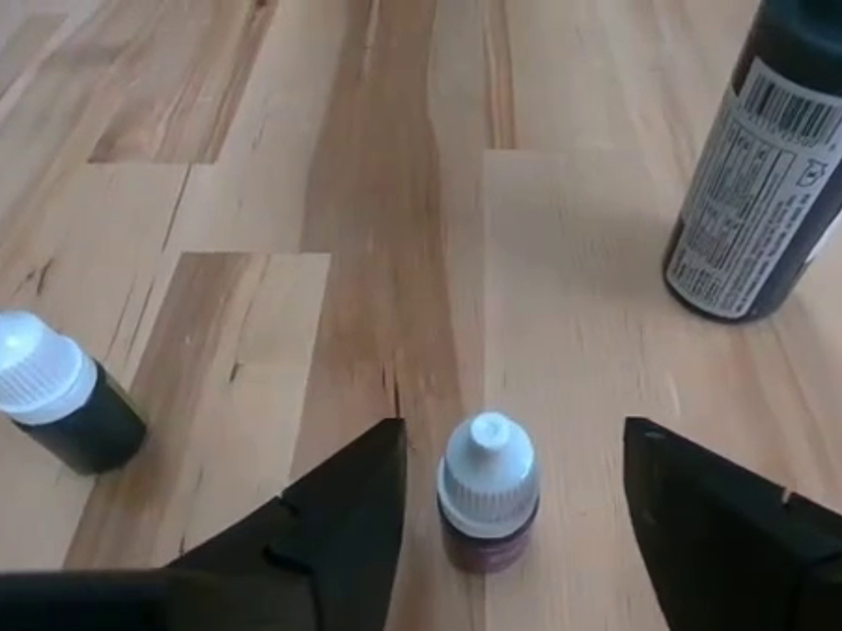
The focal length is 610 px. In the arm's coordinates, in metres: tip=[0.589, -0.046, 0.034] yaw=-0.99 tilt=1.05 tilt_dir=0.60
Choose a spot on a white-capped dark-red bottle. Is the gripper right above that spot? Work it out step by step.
White-capped dark-red bottle: pixel (486, 493)
Spot straight below the gripper: (515, 509)
Error right in the image ≈ -0.007 m
Error up in the image ≈ -0.016 m, ignoring height (the point only appears above the landing spot because of the viewpoint)
Image right, in the arm's axes = (cos(yaw), sin(yaw)) = (cos(-0.99), sin(-0.99)) = (0.549, -0.836)
Image up, in the arm's axes = (-sin(yaw), cos(yaw)) = (0.836, 0.549)
Move = error right × image right + error up × image up = -0.007 × (0.549, -0.836) + (-0.016) × (0.836, 0.549) = (-0.017, -0.003) m
New position = tip + move = (0.589, -0.046) + (-0.017, -0.003) = (0.572, -0.049) m
Length of the move = √((-0.017)² + (-0.003)²) = 0.017 m
Lined up (within 0.02 m)? 0.017 < 0.02, so yes
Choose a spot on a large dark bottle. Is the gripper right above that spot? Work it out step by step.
Large dark bottle: pixel (803, 150)
Spot straight below the gripper: (515, 509)
Error right in the image ≈ 0.057 m
Error up in the image ≈ 0.048 m
Image right, in the arm's axes = (cos(yaw), sin(yaw)) = (cos(-0.99), sin(-0.99)) = (0.549, -0.836)
Image up, in the arm's axes = (-sin(yaw), cos(yaw)) = (0.836, 0.549)
Move = error right × image right + error up × image up = 0.057 × (0.549, -0.836) + 0.048 × (0.836, 0.549) = (0.071, -0.021) m
New position = tip + move = (0.589, -0.046) + (0.071, -0.021) = (0.660, -0.067) m
Length of the move = √(0.071² + (-0.021)²) = 0.074 m
Lined up (within 0.02 m)? 0.074 ≥ 0.02, so no
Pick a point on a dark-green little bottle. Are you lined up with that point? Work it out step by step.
Dark-green little bottle: pixel (49, 391)
Spot straight below the gripper: (515, 509)
Error right in the image ≈ -0.089 m
Error up in the image ≈ 0.009 m
Image right, in the arm's axes = (cos(yaw), sin(yaw)) = (cos(-0.99), sin(-0.99)) = (0.549, -0.836)
Image up, in the arm's axes = (-sin(yaw), cos(yaw)) = (0.836, 0.549)
Move = error right × image right + error up × image up = -0.089 × (0.549, -0.836) + 0.009 × (0.836, 0.549) = (-0.041, 0.079) m
New position = tip + move = (0.589, -0.046) + (-0.041, 0.079) = (0.548, 0.033) m
Length of the move = √((-0.041)² + 0.079²) = 0.089 m
Lined up (within 0.02 m)? 0.089 ≥ 0.02, so no
